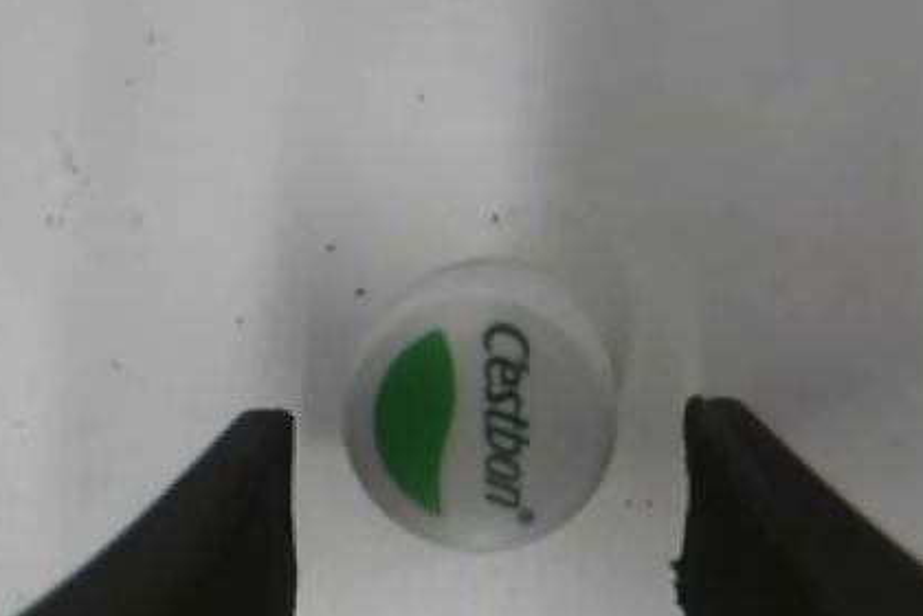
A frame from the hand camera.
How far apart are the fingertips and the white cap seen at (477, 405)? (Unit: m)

0.015 m

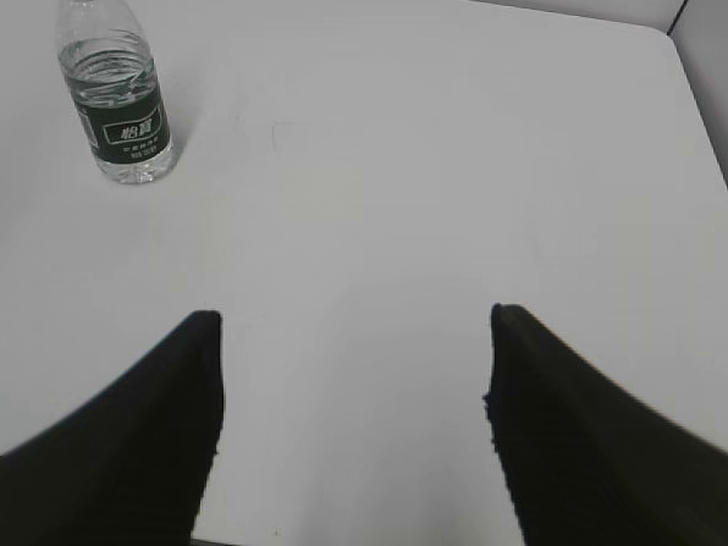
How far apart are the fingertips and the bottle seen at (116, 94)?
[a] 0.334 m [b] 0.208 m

a

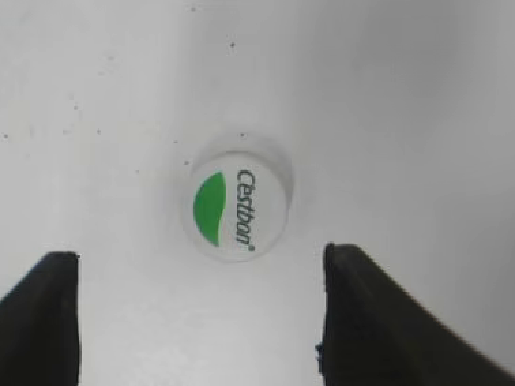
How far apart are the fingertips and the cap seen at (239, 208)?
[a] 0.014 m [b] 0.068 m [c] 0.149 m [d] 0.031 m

b

